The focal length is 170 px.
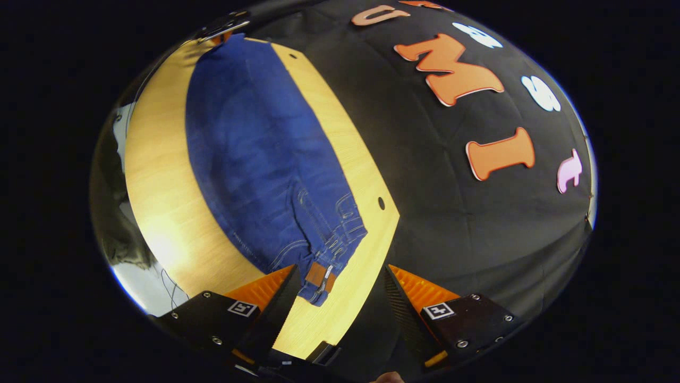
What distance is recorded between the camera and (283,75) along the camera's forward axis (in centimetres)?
38.0

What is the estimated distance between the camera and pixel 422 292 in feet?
0.282

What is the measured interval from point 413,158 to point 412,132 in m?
0.111

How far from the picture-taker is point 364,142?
0.677m

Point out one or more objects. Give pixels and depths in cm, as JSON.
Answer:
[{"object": "jeans", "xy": [255, 159], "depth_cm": 23.5}]

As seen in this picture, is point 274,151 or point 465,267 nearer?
point 274,151

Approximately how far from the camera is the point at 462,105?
386 millimetres

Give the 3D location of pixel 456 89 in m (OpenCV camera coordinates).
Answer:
(0.394, -0.410, 0.364)

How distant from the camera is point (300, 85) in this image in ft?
1.449

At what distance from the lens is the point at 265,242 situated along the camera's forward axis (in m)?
0.208

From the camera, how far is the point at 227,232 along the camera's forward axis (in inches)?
6.91

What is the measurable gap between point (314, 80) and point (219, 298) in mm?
769

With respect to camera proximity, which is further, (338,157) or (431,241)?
(431,241)

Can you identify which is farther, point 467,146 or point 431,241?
point 431,241

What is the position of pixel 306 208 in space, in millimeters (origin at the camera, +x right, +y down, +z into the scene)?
(-58, 24, 282)

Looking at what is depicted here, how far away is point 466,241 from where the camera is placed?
542 millimetres

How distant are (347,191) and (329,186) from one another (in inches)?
2.69

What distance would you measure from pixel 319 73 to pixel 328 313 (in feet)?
3.182
